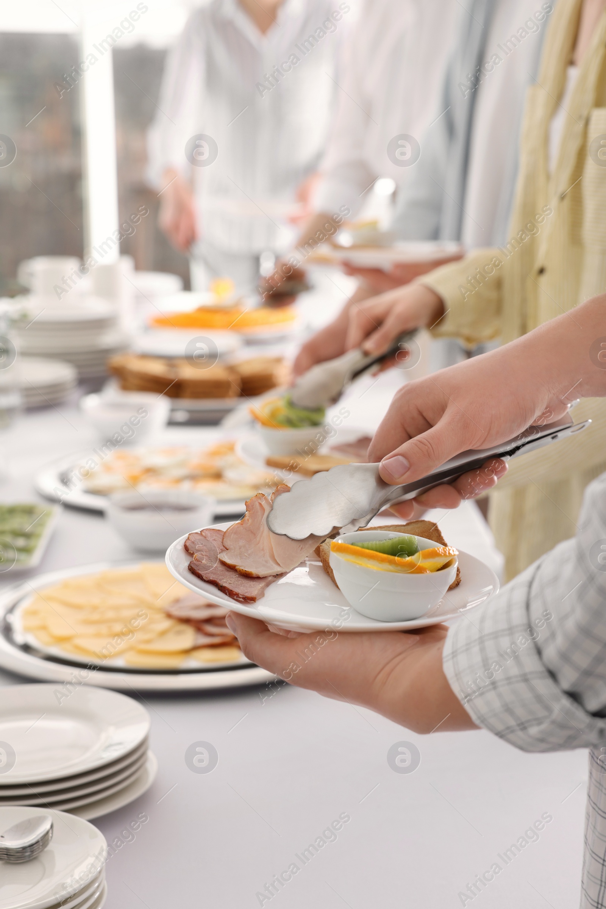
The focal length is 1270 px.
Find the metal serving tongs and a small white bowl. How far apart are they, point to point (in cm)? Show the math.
Metal serving tongs: at (370, 493), depth ≈ 95.8 cm
Small white bowl: at (389, 582), depth ≈ 90.5 cm
Difference across the image ≈ 6.3 cm
Depth difference = 95.8 - 90.5 = 5.3 cm
Straight-line distance = √(difference across the image² + depth difference²) = √(6.3² + 5.3²) = 8.2 cm
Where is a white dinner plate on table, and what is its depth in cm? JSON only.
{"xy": [327, 602], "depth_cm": 94.6}
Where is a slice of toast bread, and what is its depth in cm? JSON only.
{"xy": [394, 528], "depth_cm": 105.6}
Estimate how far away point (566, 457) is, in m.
1.381
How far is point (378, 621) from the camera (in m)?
0.914
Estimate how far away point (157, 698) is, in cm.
114.9
